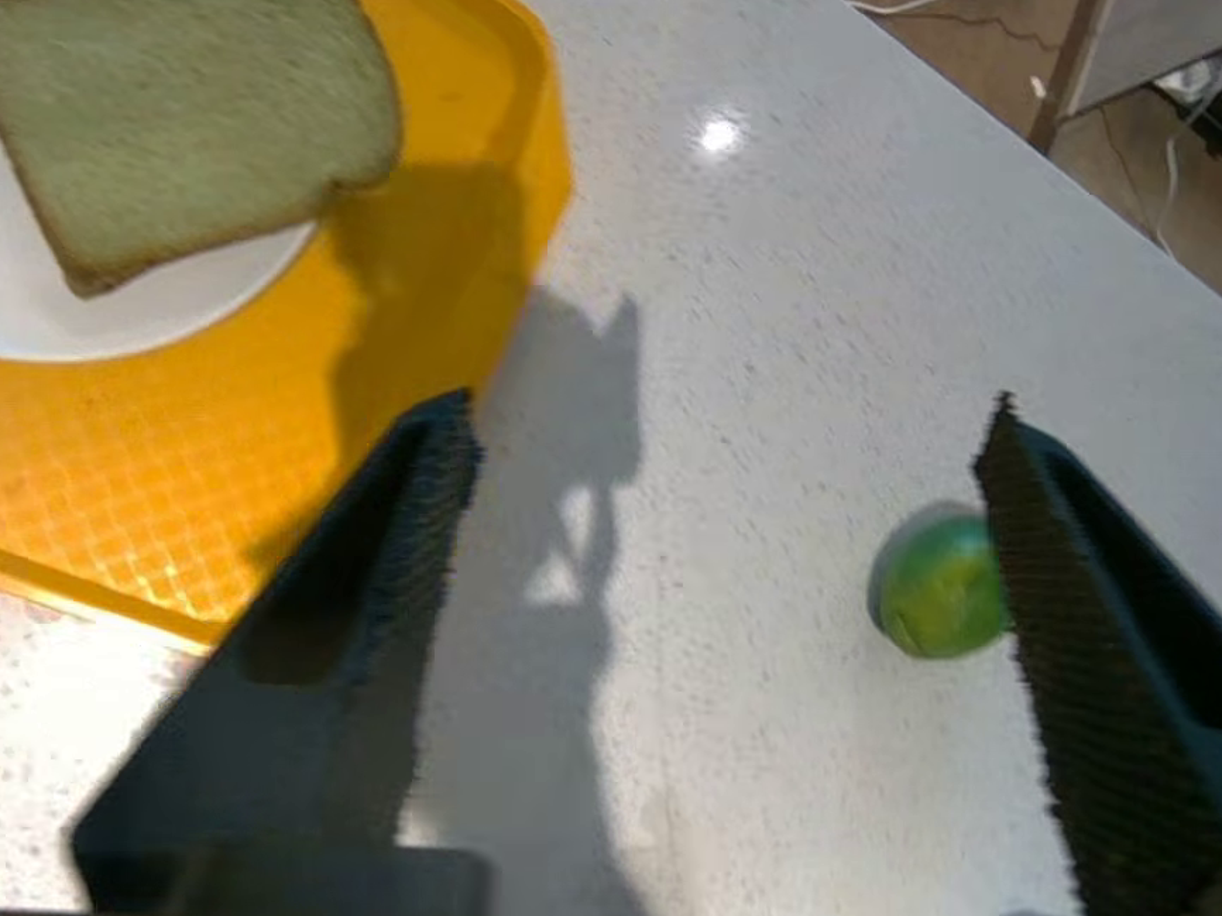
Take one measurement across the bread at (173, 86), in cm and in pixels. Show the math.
True span ≈ 13.3 cm
Endpoints: (5, 146), (367, 18)
Span in pixels = √((367 - 5)² + (146 - 18)²) = 384 px
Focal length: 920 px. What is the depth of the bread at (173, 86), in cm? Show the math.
Distance = focal length × true span / span in pixels = 920 × 13.3 / 384 = 31.9 cm
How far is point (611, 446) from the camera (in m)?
0.426
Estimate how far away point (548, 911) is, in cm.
41.5
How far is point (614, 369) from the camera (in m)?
0.426
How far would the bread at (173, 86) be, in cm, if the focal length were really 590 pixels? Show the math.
Distance = focal length × true span / span in pixels = 590 × 13.3 / 384 = 20.4 cm
